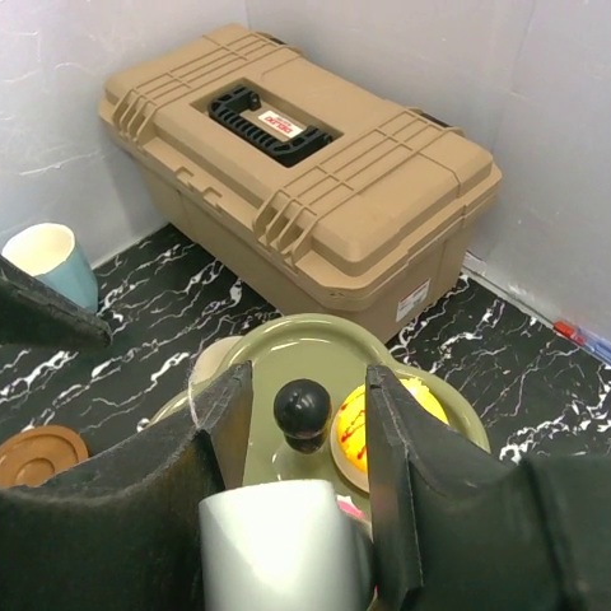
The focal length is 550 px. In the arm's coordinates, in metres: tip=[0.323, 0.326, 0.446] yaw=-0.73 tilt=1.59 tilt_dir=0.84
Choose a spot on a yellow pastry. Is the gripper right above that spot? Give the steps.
Yellow pastry: pixel (351, 413)
Going straight down, the gripper lands: below the picture
Error right in the picture ≈ 0.012 m
Error up in the picture ≈ 0.074 m
Picture right, in the arm's axes = (cos(yaw), sin(yaw)) = (cos(-0.73), sin(-0.73)) = (0.745, -0.667)
Picture up, in the arm's axes = (-sin(yaw), cos(yaw)) = (0.667, 0.745)
Move = error right * picture right + error up * picture up = 0.012 * (0.745, -0.667) + 0.074 * (0.667, 0.745) = (0.058, 0.047) m
Goal = tip + move = (0.323, 0.326) + (0.058, 0.047) = (0.381, 0.373) m
Distance to move = sqrt(0.058^2 + 0.047^2) = 0.075 m
Lined up (within 0.02 m)? 0.075 >= 0.02, so no
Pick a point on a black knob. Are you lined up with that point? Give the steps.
Black knob: pixel (302, 400)
Going straight down, the gripper lands: below the picture
Error right in the picture ≈ -0.011 m
Error up in the picture ≈ 0.056 m
Picture right, in the arm's axes = (cos(yaw), sin(yaw)) = (cos(-0.73), sin(-0.73)) = (0.745, -0.667)
Picture up, in the arm's axes = (-sin(yaw), cos(yaw)) = (0.667, 0.745)
Move = error right * picture right + error up * picture up = -0.011 * (0.745, -0.667) + 0.056 * (0.667, 0.745) = (0.029, 0.049) m
Goal = tip + move = (0.323, 0.326) + (0.029, 0.049) = (0.352, 0.375) m
Distance to move = sqrt(0.029^2 + 0.049^2) = 0.057 m
Lined up (within 0.02 m)? 0.057 >= 0.02, so no
